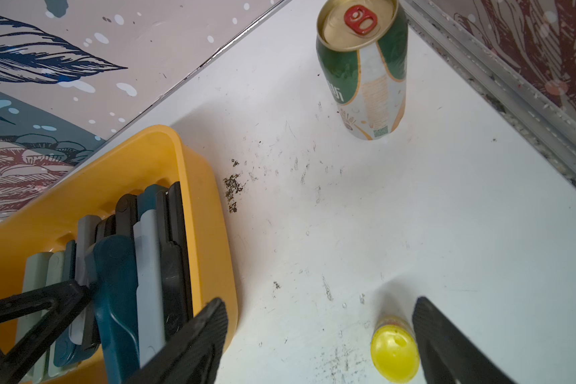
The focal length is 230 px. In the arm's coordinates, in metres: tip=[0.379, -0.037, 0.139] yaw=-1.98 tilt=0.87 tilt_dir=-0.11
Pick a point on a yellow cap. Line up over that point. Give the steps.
Yellow cap: at (393, 347)
Spot straight below the gripper: (366, 288)
Error right in the image ≈ 0.022 m
Error up in the image ≈ -0.033 m
Image right, in the arm's axes = (cos(yaw), sin(yaw)) = (cos(-1.98), sin(-1.98)) = (-0.398, -0.917)
Image up, in the arm's axes = (-sin(yaw), cos(yaw)) = (0.917, -0.398)
Move = error right · image right + error up · image up = 0.022 · (-0.398, -0.917) + (-0.033) · (0.917, -0.398) = (-0.039, -0.007) m
New position = tip + move = (0.379, -0.037) + (-0.039, -0.007) = (0.340, -0.044) m
Length of the move = √((-0.039)² + (-0.007)²) = 0.040 m
Lined up before moving (within 0.02 m)? 0.040 ≥ 0.02, so no
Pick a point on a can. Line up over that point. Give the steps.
Can: at (362, 27)
Spot straight below the gripper: (366, 288)
Error right in the image ≈ 0.025 m
Error up in the image ≈ 0.150 m
Image right, in the arm's axes = (cos(yaw), sin(yaw)) = (cos(-1.98), sin(-1.98)) = (-0.398, -0.917)
Image up, in the arm's axes = (-sin(yaw), cos(yaw)) = (0.917, -0.398)
Move = error right · image right + error up · image up = 0.025 · (-0.398, -0.917) + 0.150 · (0.917, -0.398) = (0.128, -0.083) m
New position = tip + move = (0.379, -0.037) + (0.128, -0.083) = (0.507, -0.120) m
Length of the move = √(0.128² + (-0.083)²) = 0.153 m
Lined up before moving (within 0.02 m)? 0.153 ≥ 0.02, so no
